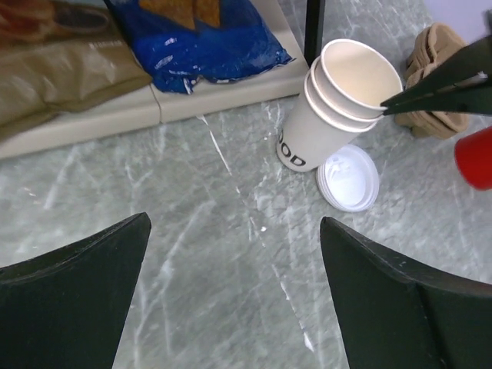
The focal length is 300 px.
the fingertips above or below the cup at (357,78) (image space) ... Below
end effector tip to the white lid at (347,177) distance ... 30.6 centimeters
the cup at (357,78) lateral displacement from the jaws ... Right: 12.2 centimeters
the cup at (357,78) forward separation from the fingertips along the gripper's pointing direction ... 20.8 centimeters
